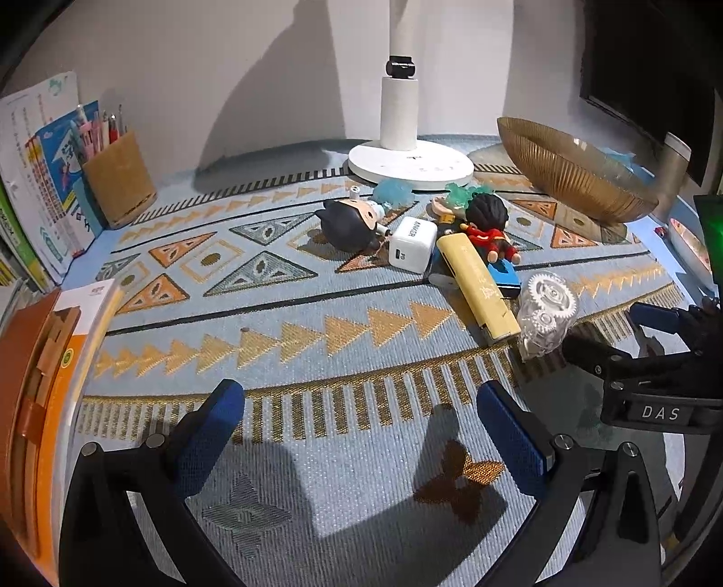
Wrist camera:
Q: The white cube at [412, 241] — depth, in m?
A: 0.173 m
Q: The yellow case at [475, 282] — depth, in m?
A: 0.158 m
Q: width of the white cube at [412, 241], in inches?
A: 1.1 in
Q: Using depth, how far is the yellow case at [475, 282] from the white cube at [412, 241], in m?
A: 0.048 m
